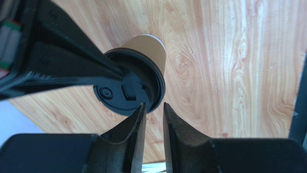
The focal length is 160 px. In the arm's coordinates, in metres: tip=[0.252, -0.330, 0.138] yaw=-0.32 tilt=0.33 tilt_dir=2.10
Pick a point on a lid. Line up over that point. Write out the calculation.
Lid: at (115, 103)
Going straight down, the gripper lands at: (163, 85)
Offset right in the picture ≈ -0.052 m
Offset up in the picture ≈ -0.020 m
Picture right, in the arm's axes = (cos(yaw), sin(yaw)) = (cos(-0.32), sin(-0.32)) = (0.949, -0.315)
Picture up, in the arm's axes = (-sin(yaw), cos(yaw)) = (0.315, 0.949)
Move = offset right × picture right + offset up × picture up = -0.052 × (0.949, -0.315) + (-0.020) × (0.315, 0.949) = (-0.056, -0.003) m
New position = tip + move = (0.252, -0.330) + (-0.056, -0.003) = (0.196, -0.333) m
Distance to move = √((-0.056)² + (-0.003)²) = 0.056 m
Lined up to begin with (within 0.02 m)? 0.056 ≥ 0.02, so no
